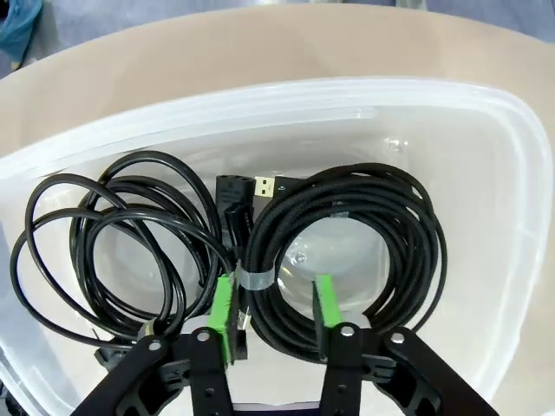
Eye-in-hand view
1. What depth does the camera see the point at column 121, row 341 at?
20 cm from the camera.
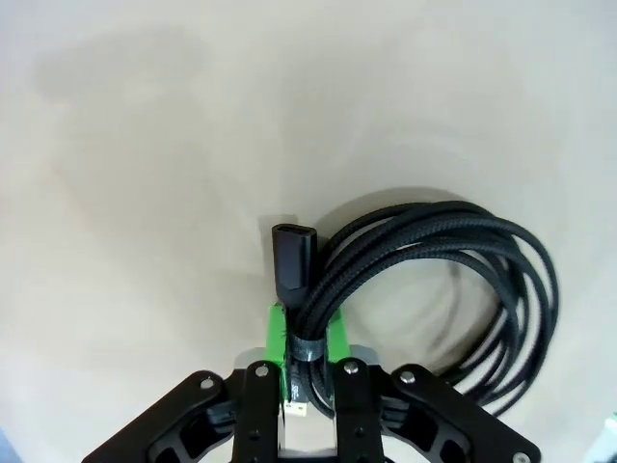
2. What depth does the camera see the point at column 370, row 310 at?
16 cm from the camera.
